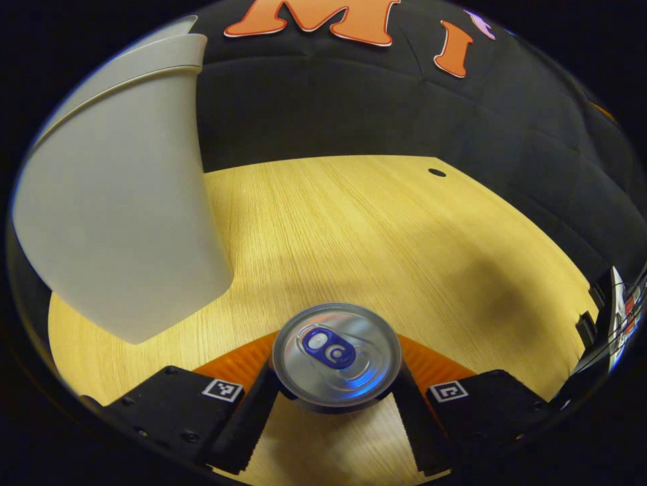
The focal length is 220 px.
From the look of it, the point at <294, 144> is 0.515 m from the camera.
From the lens, the point at <195, 341> is about 0.193 m away.
The point at <175, 258> has a depth from the camera of 0.170 m.
The camera is separated from the point at <402, 196> by 0.434 m.
The point at <163, 188> is at a depth of 0.127 m.
